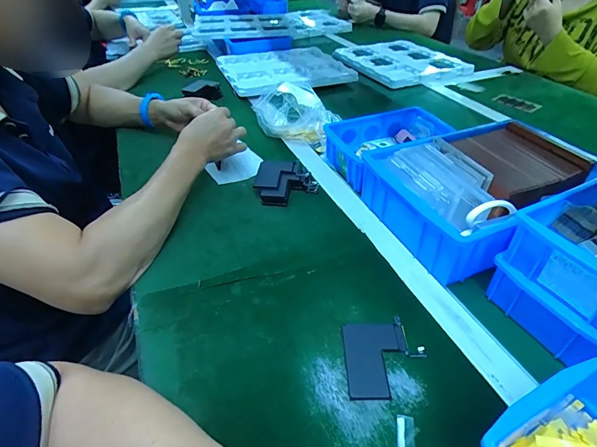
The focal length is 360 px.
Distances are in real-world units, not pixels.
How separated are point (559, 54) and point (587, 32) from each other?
0.126 metres

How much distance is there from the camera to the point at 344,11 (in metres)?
1.720

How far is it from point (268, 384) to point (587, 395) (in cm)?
27.6

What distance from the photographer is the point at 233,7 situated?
1667 mm

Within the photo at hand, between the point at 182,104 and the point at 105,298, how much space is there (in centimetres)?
41.1

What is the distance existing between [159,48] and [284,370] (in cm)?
99.8

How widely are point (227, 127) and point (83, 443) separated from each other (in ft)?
1.412

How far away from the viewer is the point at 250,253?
1.520 ft

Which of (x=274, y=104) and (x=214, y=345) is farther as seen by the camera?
(x=274, y=104)

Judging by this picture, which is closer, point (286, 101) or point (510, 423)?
point (510, 423)

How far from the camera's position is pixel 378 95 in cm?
112.3

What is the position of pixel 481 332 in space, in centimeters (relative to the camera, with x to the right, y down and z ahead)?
(19.4, 11.5, 37.6)

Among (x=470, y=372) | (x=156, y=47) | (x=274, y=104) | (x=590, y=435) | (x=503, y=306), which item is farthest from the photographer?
(x=156, y=47)

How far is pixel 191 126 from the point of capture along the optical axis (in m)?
0.540

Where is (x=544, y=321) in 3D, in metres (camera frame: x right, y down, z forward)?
(0.244, 0.097, 0.351)

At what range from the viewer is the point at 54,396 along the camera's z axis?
0.847 feet

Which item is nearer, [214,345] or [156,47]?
[214,345]

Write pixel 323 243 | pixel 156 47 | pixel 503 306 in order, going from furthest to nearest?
pixel 156 47 → pixel 323 243 → pixel 503 306

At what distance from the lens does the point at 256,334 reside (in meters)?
0.368

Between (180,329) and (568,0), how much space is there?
4.555 ft

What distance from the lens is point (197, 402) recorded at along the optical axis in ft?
1.057

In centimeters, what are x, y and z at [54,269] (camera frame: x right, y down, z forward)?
(-24.9, 4.7, 36.4)

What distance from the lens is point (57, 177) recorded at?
1.761 ft
